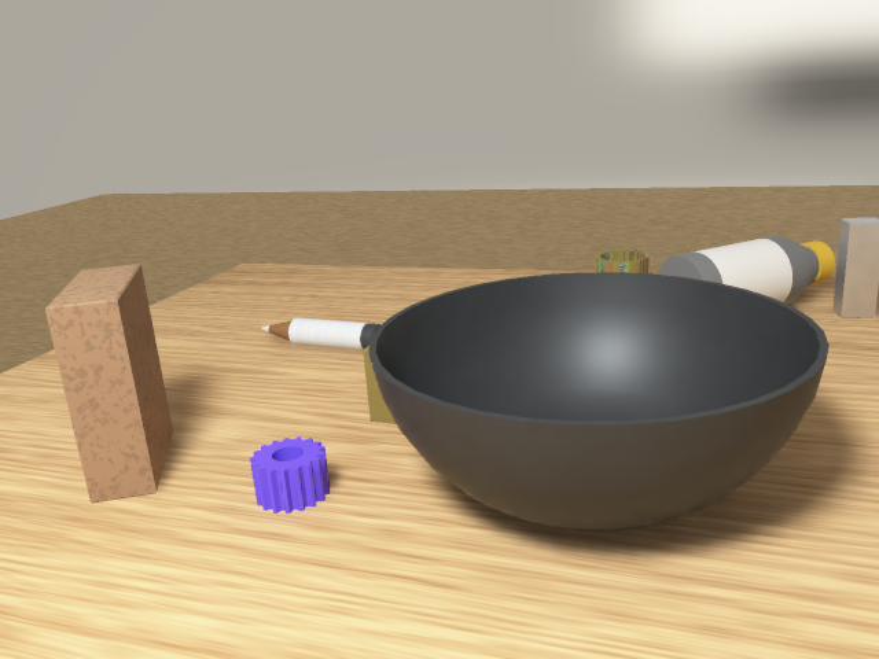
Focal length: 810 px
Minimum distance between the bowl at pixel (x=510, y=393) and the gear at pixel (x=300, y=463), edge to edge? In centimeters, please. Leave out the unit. 3.9
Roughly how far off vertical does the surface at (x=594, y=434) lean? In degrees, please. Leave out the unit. 10
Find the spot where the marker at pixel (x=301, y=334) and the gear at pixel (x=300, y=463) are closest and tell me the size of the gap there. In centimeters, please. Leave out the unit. 15.7
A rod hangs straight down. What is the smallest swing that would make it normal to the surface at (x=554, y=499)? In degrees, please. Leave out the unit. 59
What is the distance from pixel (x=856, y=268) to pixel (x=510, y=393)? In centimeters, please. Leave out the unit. 27.0
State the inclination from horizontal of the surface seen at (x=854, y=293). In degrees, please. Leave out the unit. 90
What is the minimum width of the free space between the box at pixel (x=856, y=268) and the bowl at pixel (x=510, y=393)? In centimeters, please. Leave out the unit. 18.4
